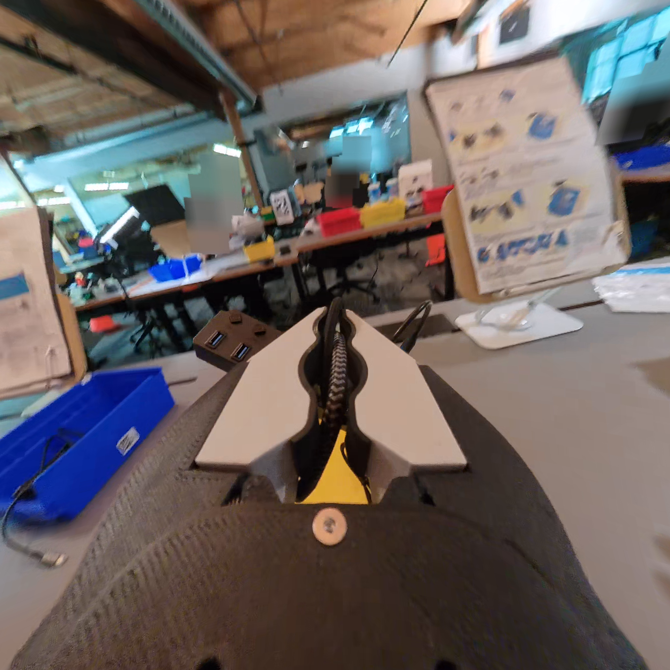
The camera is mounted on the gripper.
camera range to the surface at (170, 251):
186.2 centimeters
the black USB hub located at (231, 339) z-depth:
16.0 centimeters
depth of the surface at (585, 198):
53.4 centimeters
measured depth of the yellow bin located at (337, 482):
42.6 centimeters
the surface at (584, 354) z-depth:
55.1 centimeters
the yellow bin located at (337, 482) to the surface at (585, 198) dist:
68.4 centimeters
